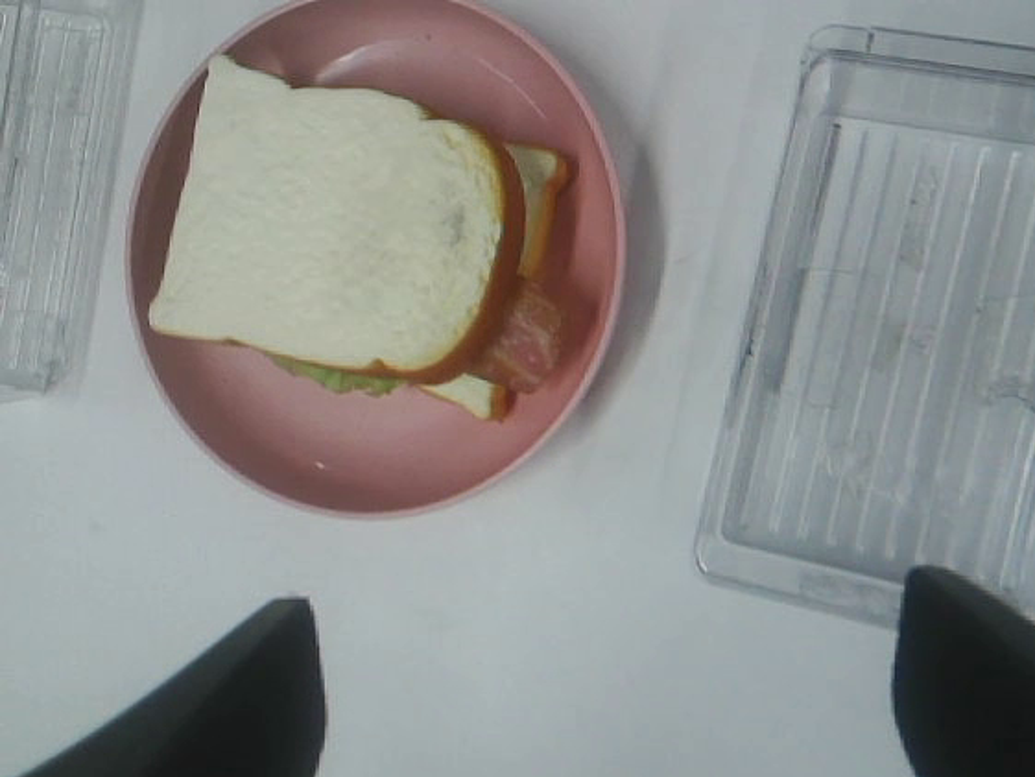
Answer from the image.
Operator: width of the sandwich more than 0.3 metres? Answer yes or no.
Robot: No.
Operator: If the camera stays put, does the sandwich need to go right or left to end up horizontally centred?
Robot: right
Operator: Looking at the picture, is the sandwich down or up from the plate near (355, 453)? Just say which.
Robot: up
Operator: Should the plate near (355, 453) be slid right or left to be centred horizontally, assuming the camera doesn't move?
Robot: right
